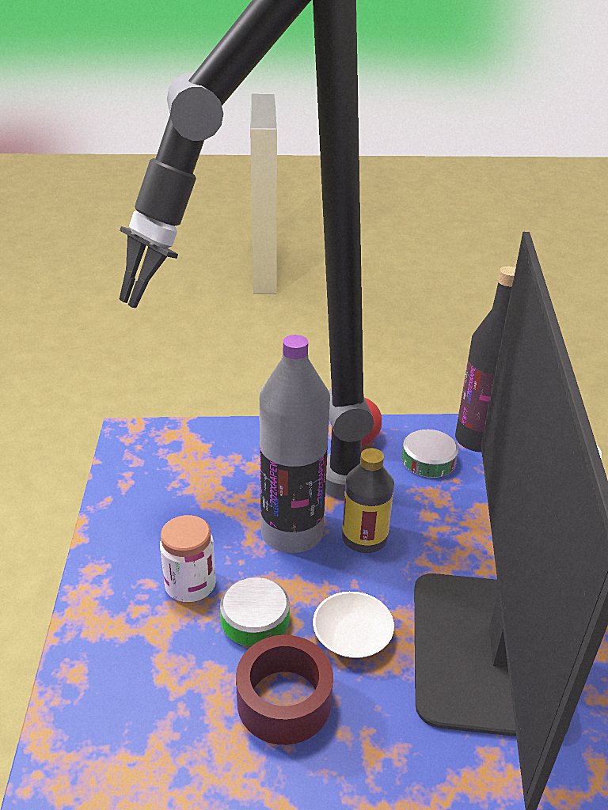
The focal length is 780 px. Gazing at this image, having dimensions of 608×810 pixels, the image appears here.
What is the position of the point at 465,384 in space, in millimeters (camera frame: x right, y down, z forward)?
(252, -31, 1216)

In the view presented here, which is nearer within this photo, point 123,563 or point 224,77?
point 224,77

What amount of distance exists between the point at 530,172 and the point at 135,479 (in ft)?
15.03

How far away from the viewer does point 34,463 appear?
264.5 cm

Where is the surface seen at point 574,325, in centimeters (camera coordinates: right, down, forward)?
(120.4, -35.4, 348.6)

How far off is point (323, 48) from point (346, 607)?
647mm

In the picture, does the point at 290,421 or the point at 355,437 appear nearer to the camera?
the point at 290,421

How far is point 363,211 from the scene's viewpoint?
4.50 meters

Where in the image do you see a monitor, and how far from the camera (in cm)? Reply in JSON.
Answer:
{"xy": [531, 554], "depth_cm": 72.5}

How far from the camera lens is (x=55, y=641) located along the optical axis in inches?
37.15

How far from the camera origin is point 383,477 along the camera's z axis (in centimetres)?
101.8

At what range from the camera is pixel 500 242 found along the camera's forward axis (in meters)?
4.20

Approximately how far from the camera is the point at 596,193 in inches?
189.84

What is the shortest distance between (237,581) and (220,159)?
4611 millimetres

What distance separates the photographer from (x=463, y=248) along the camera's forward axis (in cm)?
412.0

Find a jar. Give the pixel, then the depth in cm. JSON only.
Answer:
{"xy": [188, 558], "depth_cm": 94.8}

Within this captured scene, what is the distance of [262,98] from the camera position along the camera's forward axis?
3.58m

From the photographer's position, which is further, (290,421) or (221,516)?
(221,516)

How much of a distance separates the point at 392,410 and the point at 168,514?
1.89 meters
